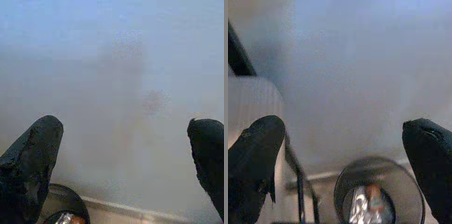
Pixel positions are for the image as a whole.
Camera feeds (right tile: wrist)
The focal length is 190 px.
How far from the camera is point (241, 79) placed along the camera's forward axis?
0.762 ft

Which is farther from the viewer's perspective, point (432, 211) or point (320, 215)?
point (320, 215)

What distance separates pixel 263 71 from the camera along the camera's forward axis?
287 millimetres

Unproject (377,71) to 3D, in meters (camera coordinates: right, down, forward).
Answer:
(0.066, -0.072, 0.345)

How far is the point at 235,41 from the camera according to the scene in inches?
8.10

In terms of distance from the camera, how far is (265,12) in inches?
8.63

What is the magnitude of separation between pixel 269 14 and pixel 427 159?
23.1cm

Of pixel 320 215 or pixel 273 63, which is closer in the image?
pixel 273 63

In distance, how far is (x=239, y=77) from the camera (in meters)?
0.236

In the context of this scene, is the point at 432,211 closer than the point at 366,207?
Yes

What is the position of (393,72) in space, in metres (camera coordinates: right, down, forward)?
(0.097, -0.072, 0.355)

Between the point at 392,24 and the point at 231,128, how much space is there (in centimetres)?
24.8

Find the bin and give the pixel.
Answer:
[380,169]

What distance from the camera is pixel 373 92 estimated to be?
39.2 cm

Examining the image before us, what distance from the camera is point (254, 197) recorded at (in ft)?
0.221

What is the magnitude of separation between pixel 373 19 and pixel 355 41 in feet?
0.125

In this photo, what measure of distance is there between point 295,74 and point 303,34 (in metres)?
0.075

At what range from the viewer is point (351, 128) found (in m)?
0.501
